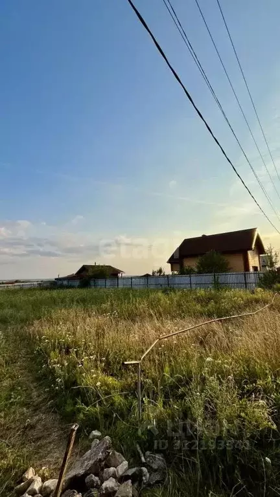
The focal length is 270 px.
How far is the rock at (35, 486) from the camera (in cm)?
188.4
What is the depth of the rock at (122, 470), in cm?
199.7
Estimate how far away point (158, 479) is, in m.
1.969
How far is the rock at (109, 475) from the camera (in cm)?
195.5
